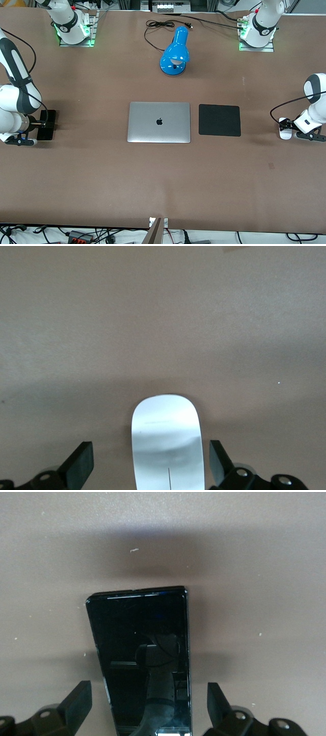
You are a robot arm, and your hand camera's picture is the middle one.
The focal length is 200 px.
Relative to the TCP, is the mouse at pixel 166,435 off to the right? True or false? true
